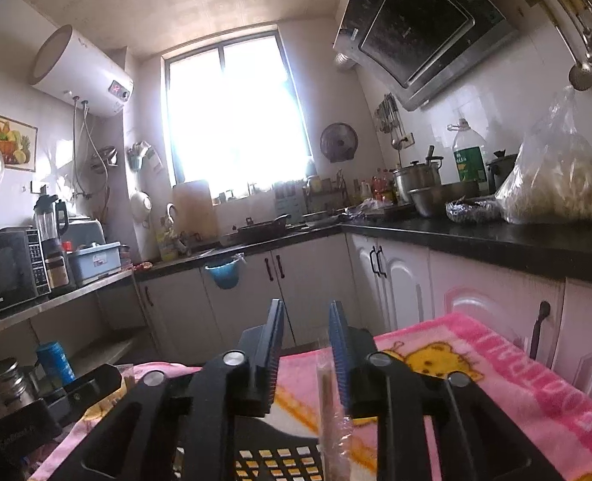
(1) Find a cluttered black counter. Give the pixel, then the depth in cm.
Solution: 523,241, 26.1 cm
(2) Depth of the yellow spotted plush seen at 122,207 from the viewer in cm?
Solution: Can't see any yellow spotted plush
